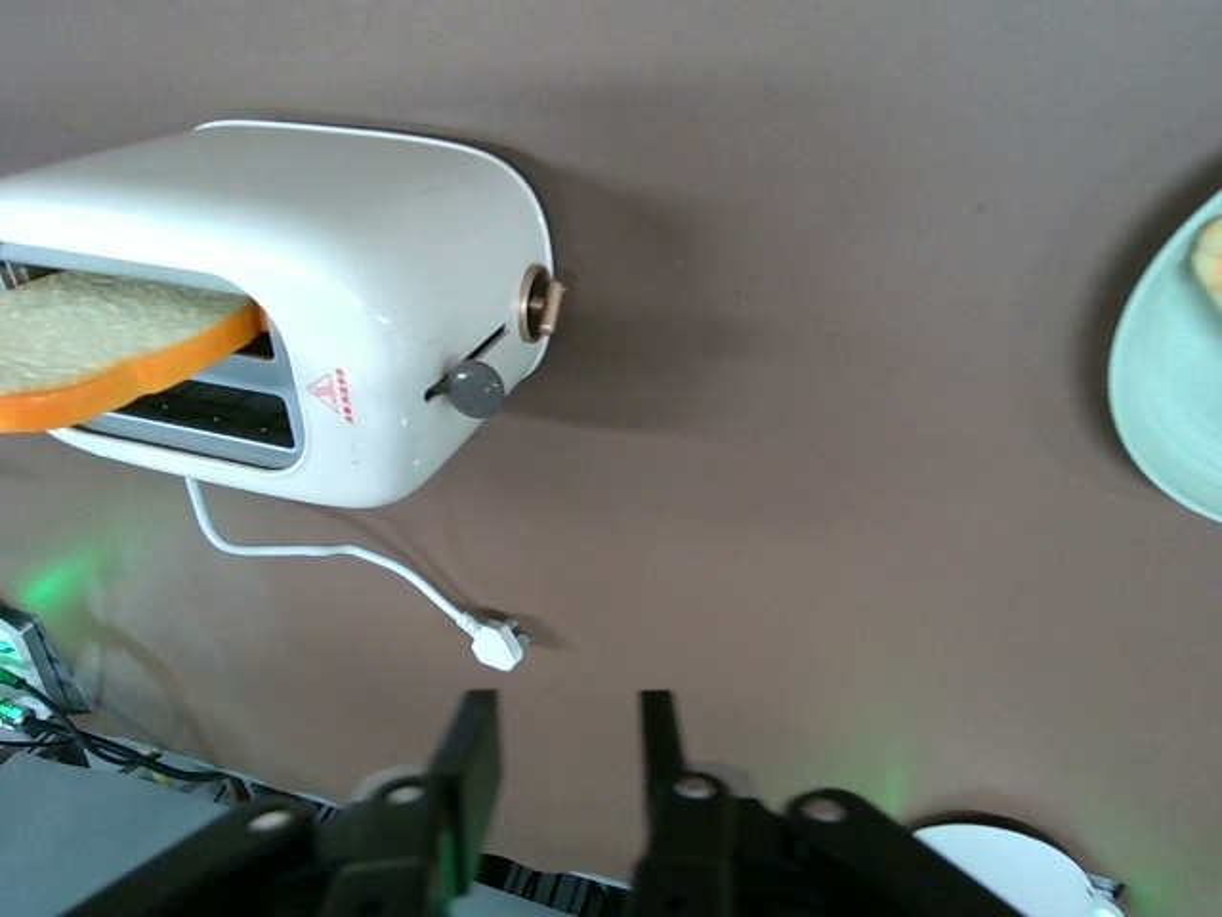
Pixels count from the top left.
**gripper aperture needed for the grey button seen at column 476, row 388, in mm?**
24 mm.

**Quick check: how far is the grey button seen at column 476, row 388 from the toaster seen at column 363, row 249, in mm?**
65 mm.

